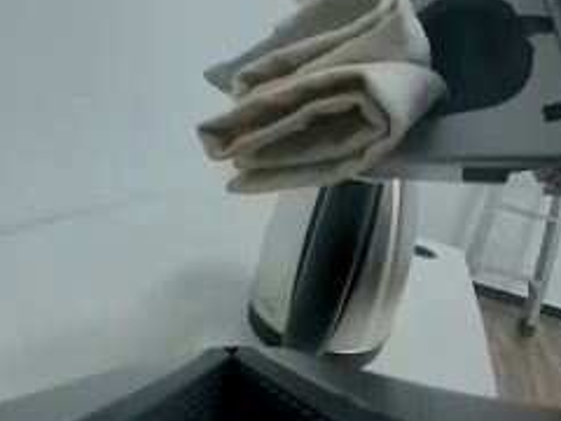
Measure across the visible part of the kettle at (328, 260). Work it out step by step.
Actual size ≈ 13.4 cm
Edges: (262, 245), (405, 279)
Apparent size = √((405 − 262)² + (279 − 245)²) = 147 px
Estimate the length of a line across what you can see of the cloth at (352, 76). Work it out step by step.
Actual size ≈ 8.3 cm
Edges: (226, 161), (422, 29)
Apparent size = √((422 − 226)² + (161 − 29)²) = 236 px
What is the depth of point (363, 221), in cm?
21.1
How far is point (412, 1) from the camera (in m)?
0.140
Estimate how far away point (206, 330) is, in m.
0.324
